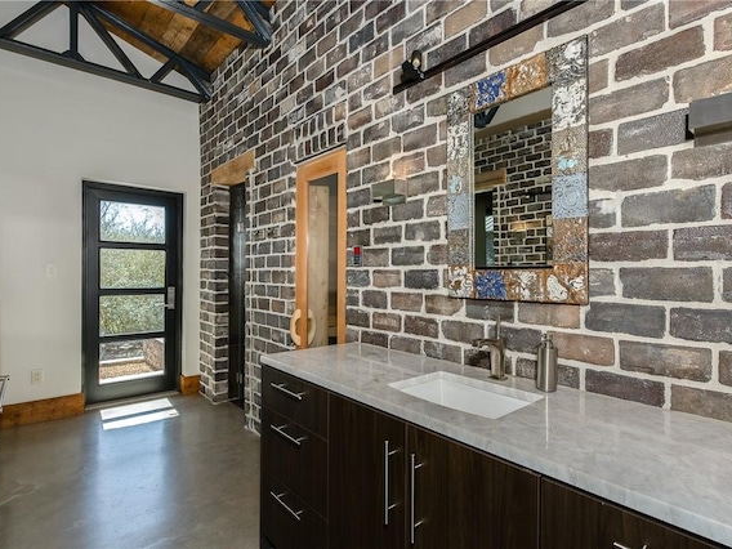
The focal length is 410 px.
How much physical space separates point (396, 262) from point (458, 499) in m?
1.27

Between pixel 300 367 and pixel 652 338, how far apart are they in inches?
50.7

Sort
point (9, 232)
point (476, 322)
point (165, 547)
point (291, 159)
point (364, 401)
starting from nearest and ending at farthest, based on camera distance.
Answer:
point (364, 401) < point (476, 322) < point (165, 547) < point (291, 159) < point (9, 232)

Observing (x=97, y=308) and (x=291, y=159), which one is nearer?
(x=291, y=159)

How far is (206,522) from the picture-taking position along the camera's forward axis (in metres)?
2.32

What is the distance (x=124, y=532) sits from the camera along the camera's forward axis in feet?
7.31

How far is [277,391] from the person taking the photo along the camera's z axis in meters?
1.88

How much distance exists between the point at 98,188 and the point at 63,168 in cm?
31

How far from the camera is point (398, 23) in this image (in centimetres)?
214

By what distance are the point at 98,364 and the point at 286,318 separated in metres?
2.39

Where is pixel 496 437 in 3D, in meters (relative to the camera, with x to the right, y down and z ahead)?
(0.33, 0.41, 1.02)

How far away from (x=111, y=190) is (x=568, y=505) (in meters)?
4.66

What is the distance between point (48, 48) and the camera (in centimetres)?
383

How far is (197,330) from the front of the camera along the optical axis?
470cm

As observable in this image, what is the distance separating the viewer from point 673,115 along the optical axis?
1.18 metres

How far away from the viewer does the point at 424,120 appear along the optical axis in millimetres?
1994

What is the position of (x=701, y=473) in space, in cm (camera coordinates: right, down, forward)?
(68, 40, 81)

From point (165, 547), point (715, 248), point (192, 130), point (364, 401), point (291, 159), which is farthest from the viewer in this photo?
point (192, 130)

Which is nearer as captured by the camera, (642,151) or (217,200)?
(642,151)

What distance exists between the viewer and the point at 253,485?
2.72m

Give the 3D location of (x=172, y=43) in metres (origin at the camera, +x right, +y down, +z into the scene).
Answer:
(-1.92, -2.30, 4.18)

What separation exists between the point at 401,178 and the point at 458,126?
1.35 ft
